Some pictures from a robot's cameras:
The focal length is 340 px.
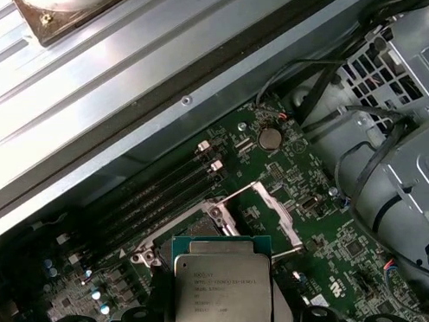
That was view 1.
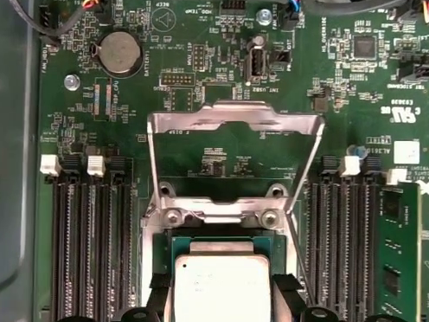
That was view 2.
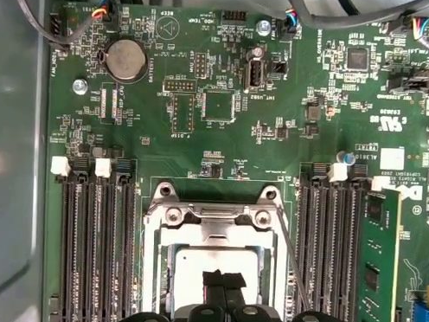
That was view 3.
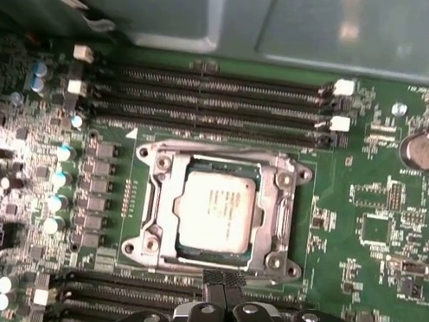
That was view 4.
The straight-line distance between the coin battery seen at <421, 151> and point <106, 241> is 0.19 m.
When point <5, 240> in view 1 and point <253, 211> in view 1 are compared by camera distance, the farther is point <253, 211> in view 1.
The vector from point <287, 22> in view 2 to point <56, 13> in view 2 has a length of 0.11 m.
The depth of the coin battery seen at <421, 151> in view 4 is 0.20 m.
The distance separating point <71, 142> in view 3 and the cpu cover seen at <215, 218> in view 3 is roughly 0.08 m.
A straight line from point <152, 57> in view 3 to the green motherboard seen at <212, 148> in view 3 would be 0.06 m long.
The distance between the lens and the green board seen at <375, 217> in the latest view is 0.20 m.
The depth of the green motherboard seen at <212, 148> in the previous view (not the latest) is 0.18 m.
